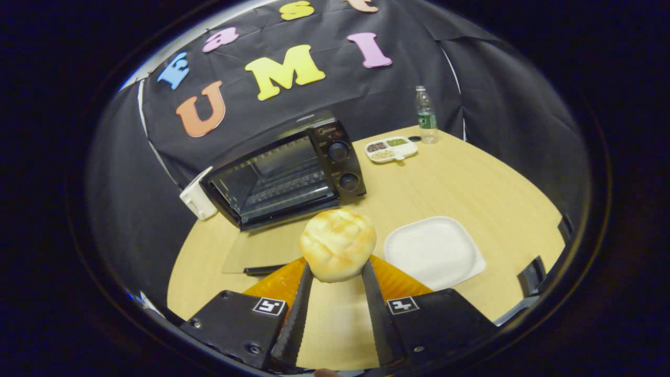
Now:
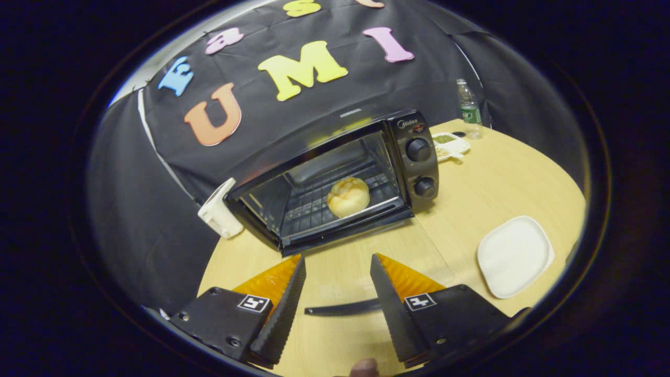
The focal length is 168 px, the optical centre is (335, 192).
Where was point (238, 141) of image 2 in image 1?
[221, 135]
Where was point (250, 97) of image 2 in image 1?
[235, 95]
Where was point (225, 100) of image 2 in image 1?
[213, 97]
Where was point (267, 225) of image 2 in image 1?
[230, 205]
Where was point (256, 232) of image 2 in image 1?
[224, 212]
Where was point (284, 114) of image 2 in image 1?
[262, 113]
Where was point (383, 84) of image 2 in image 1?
[357, 88]
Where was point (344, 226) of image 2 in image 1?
[287, 209]
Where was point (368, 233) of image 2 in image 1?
[306, 217]
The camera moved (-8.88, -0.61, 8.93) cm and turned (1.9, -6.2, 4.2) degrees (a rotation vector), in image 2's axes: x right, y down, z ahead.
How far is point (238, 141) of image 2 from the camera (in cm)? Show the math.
Same point in image 1: (221, 135)
Lens distortion: too large to triangulate
Depth by eye: about 67.0 cm
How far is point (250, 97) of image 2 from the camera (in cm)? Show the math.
Same point in image 1: (235, 95)
Lens distortion: too large to triangulate
Depth by eye: about 59.4 cm
